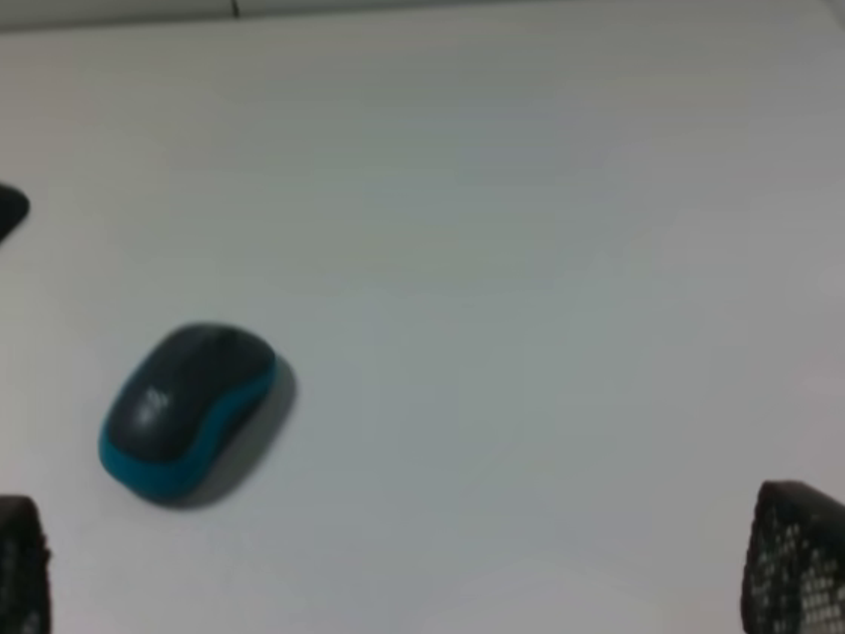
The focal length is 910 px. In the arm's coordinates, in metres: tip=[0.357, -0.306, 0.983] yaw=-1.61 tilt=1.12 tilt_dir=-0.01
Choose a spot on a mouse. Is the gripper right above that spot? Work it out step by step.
Mouse: pixel (189, 409)
Where the gripper would land: below the image
Gap right in the image ≈ -0.092 m
Gap up in the image ≈ 0.185 m
Image right, in the arm's axes = (cos(yaw), sin(yaw)) = (cos(-1.61), sin(-1.61)) = (-0.039, -0.999)
Image up, in the arm's axes = (-sin(yaw), cos(yaw)) = (0.999, -0.039)
Move = gap right × image right + gap up × image up = -0.092 × (-0.039, -0.999) + 0.185 × (0.999, -0.039) = (0.188, 0.085) m
New position = tip + move = (0.357, -0.306) + (0.188, 0.085) = (0.545, -0.221) m
Length of the move = √(0.188² + 0.085²) = 0.206 m
Lined up (within 0.02 m)? 0.206 ≥ 0.02, so no
